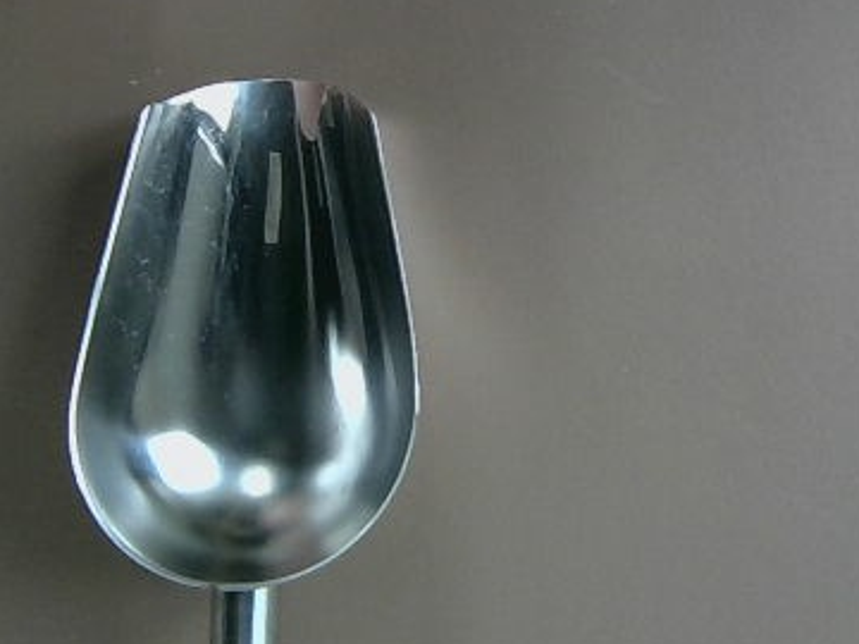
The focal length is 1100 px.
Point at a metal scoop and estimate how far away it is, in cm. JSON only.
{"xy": [246, 392], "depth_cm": 31.9}
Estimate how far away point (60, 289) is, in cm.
35.0
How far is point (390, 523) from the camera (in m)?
0.346
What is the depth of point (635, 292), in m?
0.342
